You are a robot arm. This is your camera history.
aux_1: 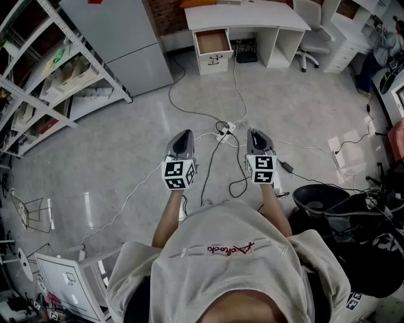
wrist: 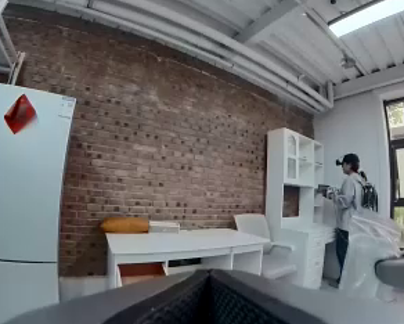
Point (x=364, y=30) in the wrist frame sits 1.81 m from the camera.
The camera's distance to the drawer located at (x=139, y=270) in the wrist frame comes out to 1.20 m.
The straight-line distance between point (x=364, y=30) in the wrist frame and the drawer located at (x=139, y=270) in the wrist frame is 3.23 m.
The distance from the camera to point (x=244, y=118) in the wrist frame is 2.48 m.
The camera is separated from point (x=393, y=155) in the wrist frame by 2.45 m.
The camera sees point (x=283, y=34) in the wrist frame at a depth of 2.13 m.
